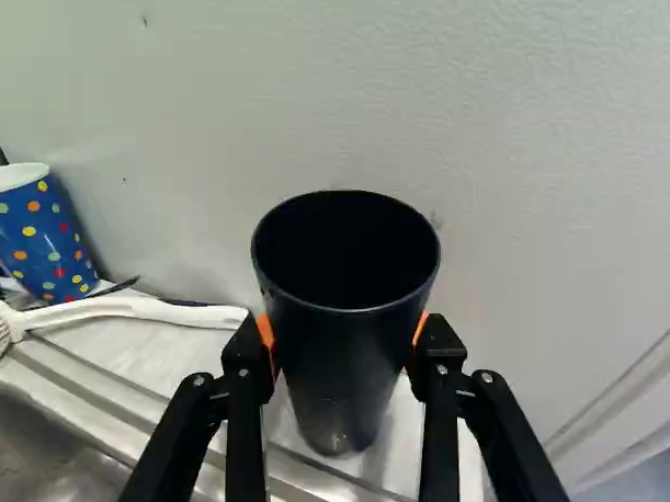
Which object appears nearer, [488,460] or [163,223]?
[488,460]

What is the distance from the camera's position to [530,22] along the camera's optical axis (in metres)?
0.108

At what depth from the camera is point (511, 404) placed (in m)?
0.103

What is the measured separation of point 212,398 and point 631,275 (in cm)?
23.1

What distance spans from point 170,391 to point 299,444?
12.3 cm

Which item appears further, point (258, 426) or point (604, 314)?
point (604, 314)

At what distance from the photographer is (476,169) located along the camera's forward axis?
0.143 metres

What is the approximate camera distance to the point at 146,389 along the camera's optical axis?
22.8 cm

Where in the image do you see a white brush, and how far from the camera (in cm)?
[123,308], 28.1 cm

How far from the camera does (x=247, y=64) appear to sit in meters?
0.158

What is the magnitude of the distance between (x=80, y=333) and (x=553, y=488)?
38.7cm

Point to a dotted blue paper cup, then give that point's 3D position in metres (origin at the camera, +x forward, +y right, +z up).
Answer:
(41, 238), at (0.262, -0.296, 0.013)

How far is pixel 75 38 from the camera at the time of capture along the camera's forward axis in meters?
0.189

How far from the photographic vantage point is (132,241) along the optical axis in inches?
11.61

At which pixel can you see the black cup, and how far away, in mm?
[340, 271], 153 mm

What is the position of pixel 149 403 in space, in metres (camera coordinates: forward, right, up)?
(0.218, -0.156, -0.129)

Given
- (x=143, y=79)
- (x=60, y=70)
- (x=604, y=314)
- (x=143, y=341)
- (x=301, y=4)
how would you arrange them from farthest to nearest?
(x=143, y=341), (x=60, y=70), (x=143, y=79), (x=604, y=314), (x=301, y=4)

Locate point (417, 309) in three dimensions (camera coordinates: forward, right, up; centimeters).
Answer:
(9.7, 3.1, -2.2)

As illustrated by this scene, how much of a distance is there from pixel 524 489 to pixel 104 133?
0.345 meters

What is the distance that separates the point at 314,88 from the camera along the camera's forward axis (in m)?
0.151
